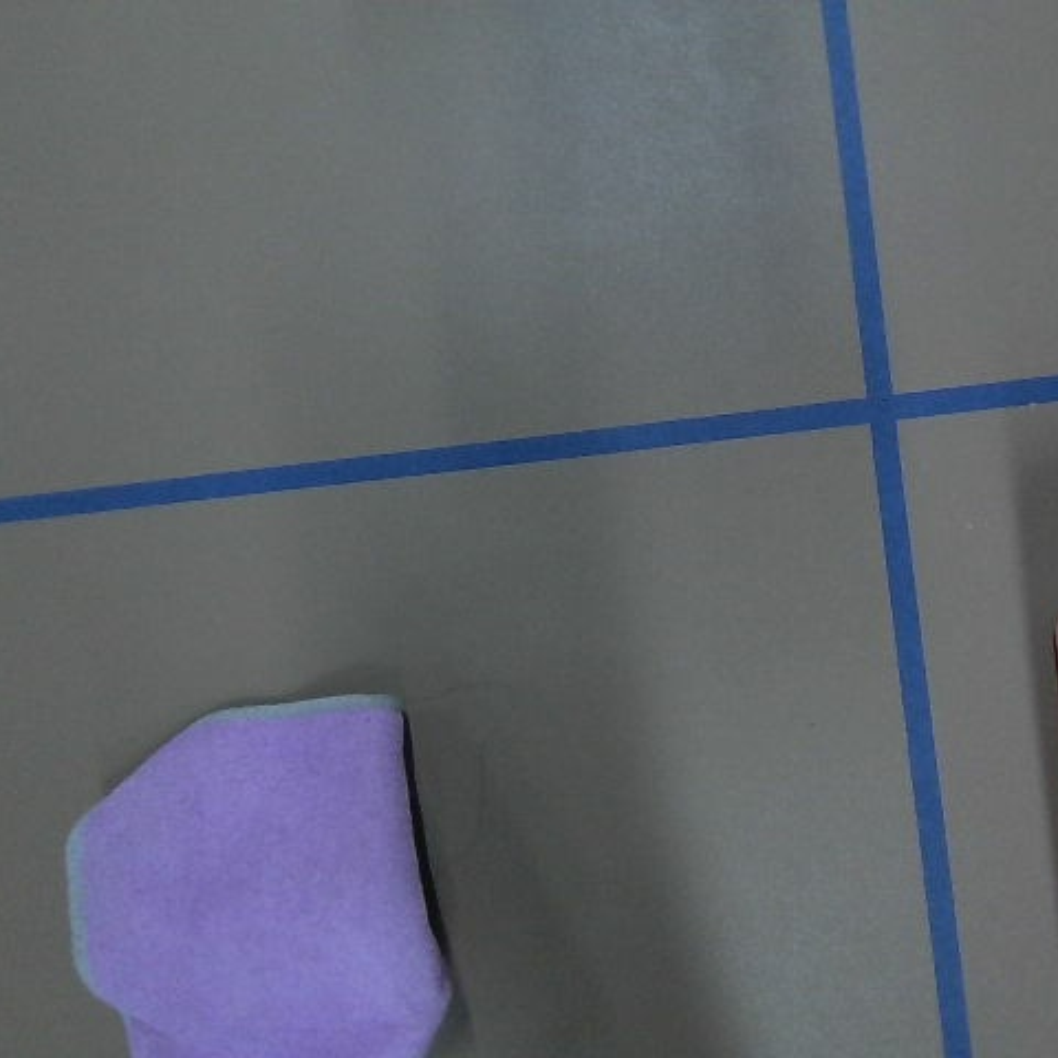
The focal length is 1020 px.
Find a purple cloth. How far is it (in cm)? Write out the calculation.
Position in the image: (247, 913)
Opposite edges: (72, 911), (418, 873)
Size in pixels = √((418 - 72)² + (911 - 873)²) = 348 px
Physical size ≈ 13.4 cm
Distance from the camera = focal length × physical size / size in pixels = 1020 × 13.4 / 348 = 39.3 cm
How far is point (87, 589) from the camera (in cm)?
41.4
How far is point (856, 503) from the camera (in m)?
0.394
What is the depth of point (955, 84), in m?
0.400
